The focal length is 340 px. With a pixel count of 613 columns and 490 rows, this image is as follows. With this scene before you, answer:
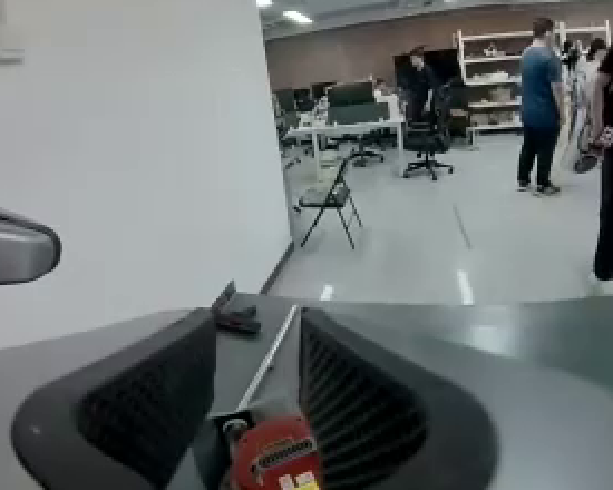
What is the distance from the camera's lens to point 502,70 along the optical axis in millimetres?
4932

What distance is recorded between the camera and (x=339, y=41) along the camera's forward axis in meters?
4.54

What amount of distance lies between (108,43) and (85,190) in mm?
528

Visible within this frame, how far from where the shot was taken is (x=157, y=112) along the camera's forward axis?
3.925 feet

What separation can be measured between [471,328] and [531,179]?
295.7cm

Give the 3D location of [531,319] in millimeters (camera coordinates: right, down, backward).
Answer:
(988, 372, -1425)

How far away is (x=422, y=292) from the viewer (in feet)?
7.35

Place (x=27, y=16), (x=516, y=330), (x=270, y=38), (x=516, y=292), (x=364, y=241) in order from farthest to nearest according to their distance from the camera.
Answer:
(x=270, y=38) → (x=364, y=241) → (x=516, y=292) → (x=516, y=330) → (x=27, y=16)

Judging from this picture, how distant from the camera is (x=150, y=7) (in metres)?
1.05

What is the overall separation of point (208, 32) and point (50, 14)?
97.5cm

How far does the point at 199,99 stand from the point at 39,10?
2.910ft

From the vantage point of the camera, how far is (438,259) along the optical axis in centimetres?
255.9

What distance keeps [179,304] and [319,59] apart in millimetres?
4573

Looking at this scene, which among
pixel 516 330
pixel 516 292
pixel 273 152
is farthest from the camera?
pixel 273 152

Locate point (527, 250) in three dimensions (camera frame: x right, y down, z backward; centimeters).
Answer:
(166.5, 11.7, -242.4)

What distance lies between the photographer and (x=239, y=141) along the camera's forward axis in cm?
191.2

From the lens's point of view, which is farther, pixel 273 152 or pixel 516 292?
pixel 273 152

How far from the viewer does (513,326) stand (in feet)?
4.65

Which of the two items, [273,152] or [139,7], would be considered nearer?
[139,7]

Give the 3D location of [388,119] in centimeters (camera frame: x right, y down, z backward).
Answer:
(108.7, -155.6, -406.2)

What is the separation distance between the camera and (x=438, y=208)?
11.006 feet

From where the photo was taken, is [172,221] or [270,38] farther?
[270,38]

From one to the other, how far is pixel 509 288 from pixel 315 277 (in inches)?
51.71
